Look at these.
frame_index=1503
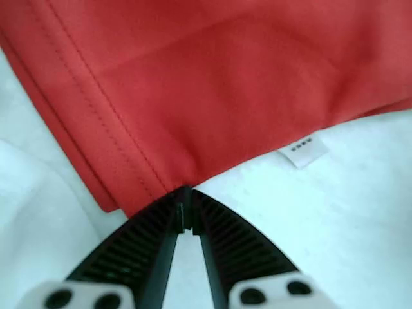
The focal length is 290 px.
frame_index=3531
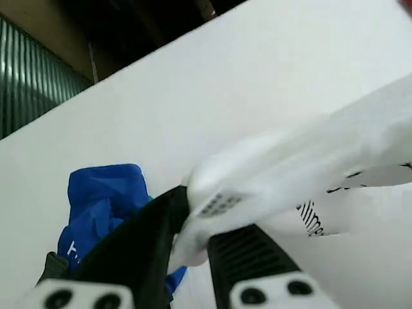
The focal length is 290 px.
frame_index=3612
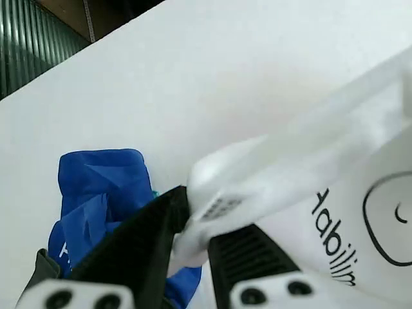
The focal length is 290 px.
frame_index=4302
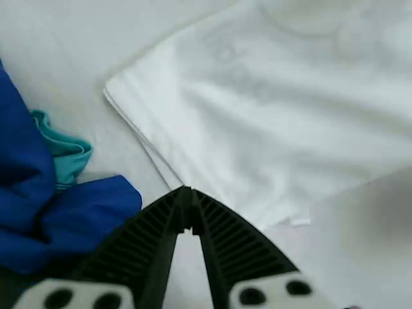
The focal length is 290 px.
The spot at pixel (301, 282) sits 7.8 cm from the camera.
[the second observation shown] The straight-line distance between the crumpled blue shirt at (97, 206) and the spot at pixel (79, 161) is 13.8 cm.
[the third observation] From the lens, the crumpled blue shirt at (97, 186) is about 34.5 cm away.
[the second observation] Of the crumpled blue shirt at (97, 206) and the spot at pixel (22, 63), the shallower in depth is the crumpled blue shirt at (97, 206).
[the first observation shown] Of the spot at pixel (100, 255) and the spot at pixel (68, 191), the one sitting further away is the spot at pixel (68, 191).
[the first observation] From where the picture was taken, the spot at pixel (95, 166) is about 12.6 cm away.
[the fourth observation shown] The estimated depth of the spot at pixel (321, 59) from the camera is 18.3 cm.
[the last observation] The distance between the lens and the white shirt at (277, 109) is 19.5 cm.
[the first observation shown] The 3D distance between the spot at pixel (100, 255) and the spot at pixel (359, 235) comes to 11.2 cm.
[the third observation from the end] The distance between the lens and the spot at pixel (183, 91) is 45.8 cm.
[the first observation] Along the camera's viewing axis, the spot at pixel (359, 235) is 13.3 cm out.
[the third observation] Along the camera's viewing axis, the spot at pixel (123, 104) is 39.4 cm out.
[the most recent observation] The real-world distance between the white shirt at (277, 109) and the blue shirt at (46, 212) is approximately 16.1 cm.
